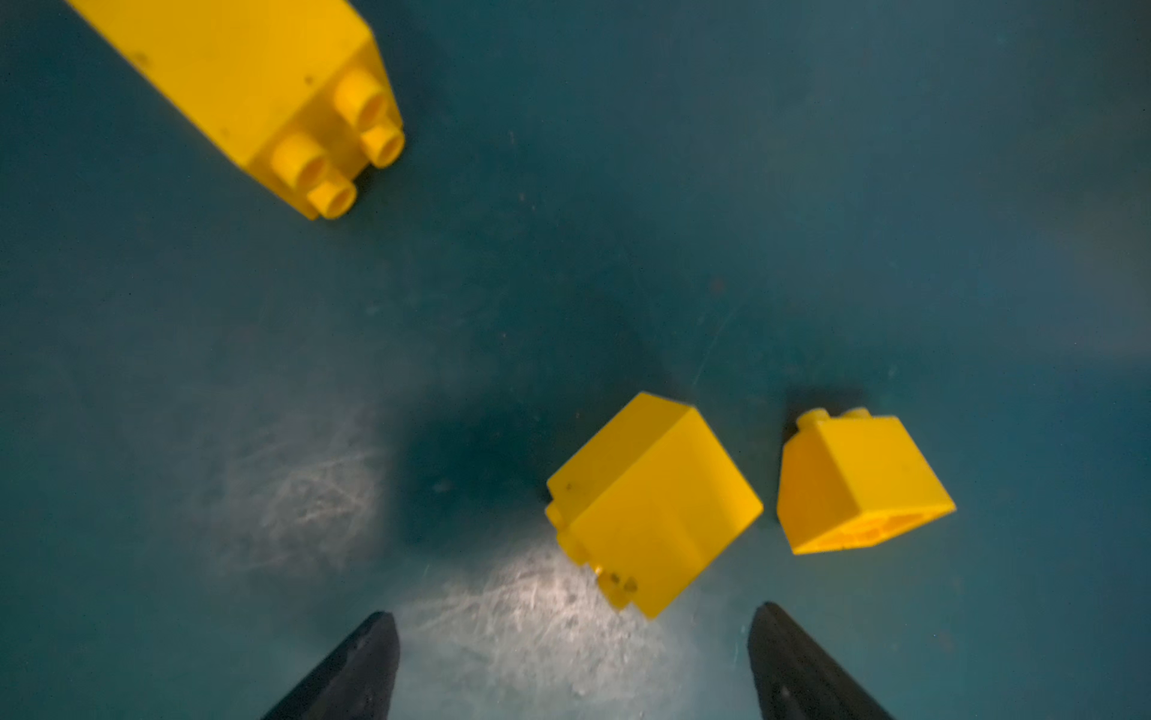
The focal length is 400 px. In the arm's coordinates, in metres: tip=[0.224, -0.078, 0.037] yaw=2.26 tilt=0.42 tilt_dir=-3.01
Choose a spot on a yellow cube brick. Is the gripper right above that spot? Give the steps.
Yellow cube brick: pixel (654, 505)
Where the gripper would land: (550, 545)
Gap right in the picture ≈ 0.019 m
Gap up in the picture ≈ 0.023 m
Picture right, in the arm's axes = (cos(yaw), sin(yaw)) = (cos(2.26), sin(2.26)) = (-0.636, 0.772)
Picture up, in the arm's axes = (-sin(yaw), cos(yaw)) = (-0.772, -0.636)
Move = gap right * picture right + gap up * picture up = 0.019 * (-0.636, 0.772) + 0.023 * (-0.772, -0.636) = (-0.030, 0.000) m
New position = tip + move = (0.224, -0.078) + (-0.030, 0.000) = (0.194, -0.078) m
Distance to move = sqrt((-0.030)^2 + 0.000^2) = 0.030 m
Lined up (within 0.02 m)? 0.030 >= 0.02, so no
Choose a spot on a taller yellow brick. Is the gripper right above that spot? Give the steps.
Taller yellow brick: pixel (250, 82)
Where the gripper would land: (550, 545)
Gap right in the picture ≈ -0.056 m
Gap up in the picture ≈ 0.099 m
Picture right, in the arm's axes = (cos(yaw), sin(yaw)) = (cos(2.26), sin(2.26)) = (-0.636, 0.772)
Picture up, in the arm's axes = (-sin(yaw), cos(yaw)) = (-0.772, -0.636)
Move = gap right * picture right + gap up * picture up = -0.056 * (-0.636, 0.772) + 0.099 * (-0.772, -0.636) = (-0.041, -0.106) m
New position = tip + move = (0.224, -0.078) + (-0.041, -0.106) = (0.183, -0.184) m
Distance to move = sqrt((-0.041)^2 + (-0.106)^2) = 0.114 m
Lined up (within 0.02 m)? 0.114 >= 0.02, so no
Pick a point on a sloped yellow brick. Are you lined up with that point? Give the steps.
Sloped yellow brick: pixel (861, 484)
Where the gripper would land: (550, 545)
Gap right in the picture ≈ 0.083 m
Gap up in the picture ≈ 0.020 m
Picture right, in the arm's axes = (cos(yaw), sin(yaw)) = (cos(2.26), sin(2.26)) = (-0.636, 0.772)
Picture up, in the arm's axes = (-sin(yaw), cos(yaw)) = (-0.772, -0.636)
Move = gap right * picture right + gap up * picture up = 0.083 * (-0.636, 0.772) + 0.020 * (-0.772, -0.636) = (-0.068, 0.051) m
New position = tip + move = (0.224, -0.078) + (-0.068, 0.051) = (0.156, -0.027) m
Distance to move = sqrt((-0.068)^2 + 0.051^2) = 0.085 m
Lined up (within 0.02 m)? 0.085 >= 0.02, so no
